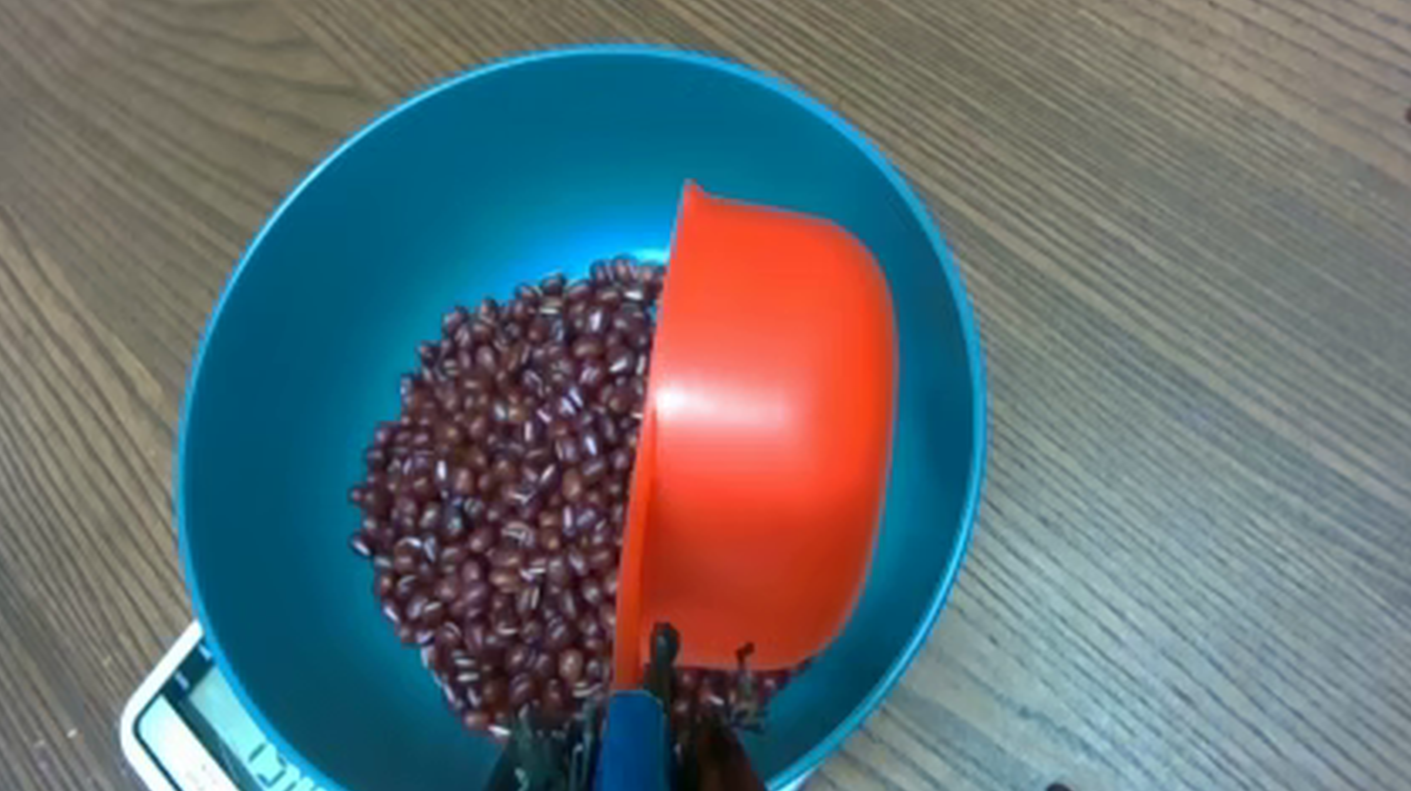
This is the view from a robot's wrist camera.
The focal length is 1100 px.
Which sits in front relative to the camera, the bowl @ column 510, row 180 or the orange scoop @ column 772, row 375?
orange scoop

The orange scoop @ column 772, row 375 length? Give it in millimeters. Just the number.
55

